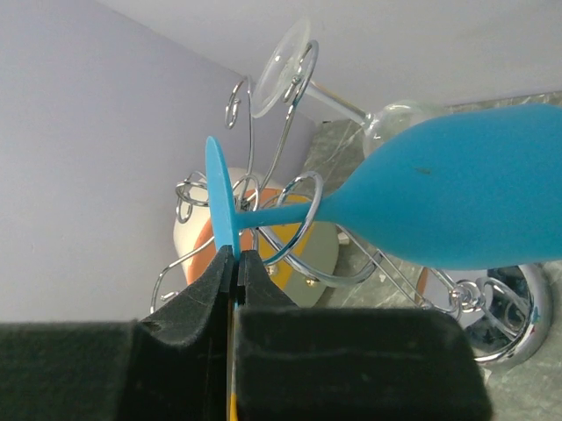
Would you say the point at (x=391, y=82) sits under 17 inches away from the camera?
Nope.
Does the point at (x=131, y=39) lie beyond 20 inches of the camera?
Yep.
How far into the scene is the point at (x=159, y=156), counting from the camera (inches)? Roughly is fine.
29
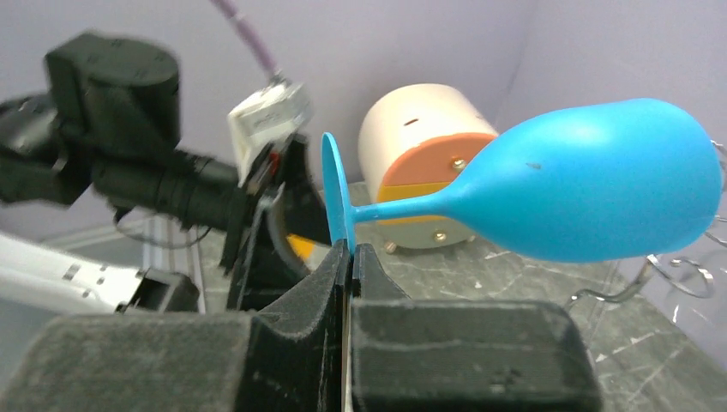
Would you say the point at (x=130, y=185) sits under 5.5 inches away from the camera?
Nope.
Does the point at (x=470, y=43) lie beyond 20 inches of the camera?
Yep.
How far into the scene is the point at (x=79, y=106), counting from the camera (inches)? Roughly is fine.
9
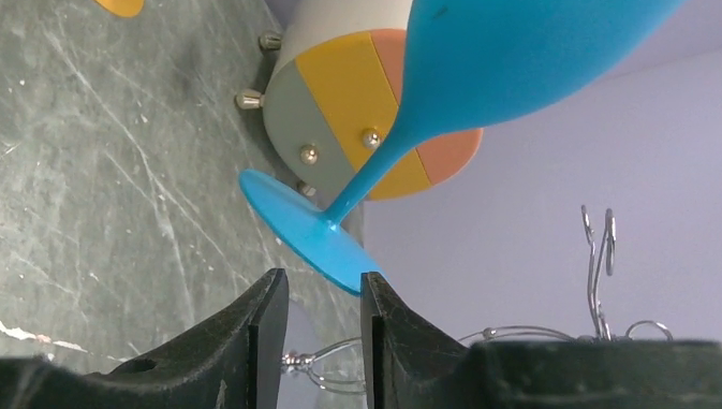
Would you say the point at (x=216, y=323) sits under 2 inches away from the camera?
Nope.
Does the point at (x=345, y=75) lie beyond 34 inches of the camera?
Nope.
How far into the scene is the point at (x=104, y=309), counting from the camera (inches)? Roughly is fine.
12
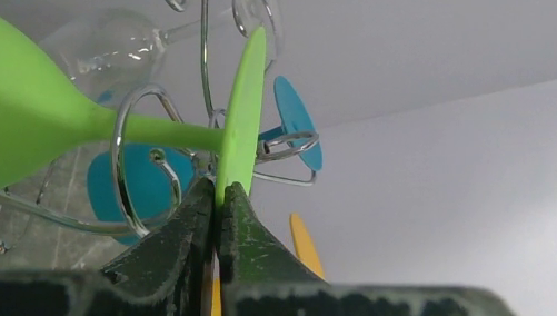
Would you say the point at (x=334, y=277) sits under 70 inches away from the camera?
Yep.
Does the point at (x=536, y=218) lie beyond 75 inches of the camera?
Nope.
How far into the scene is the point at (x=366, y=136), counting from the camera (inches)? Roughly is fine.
37
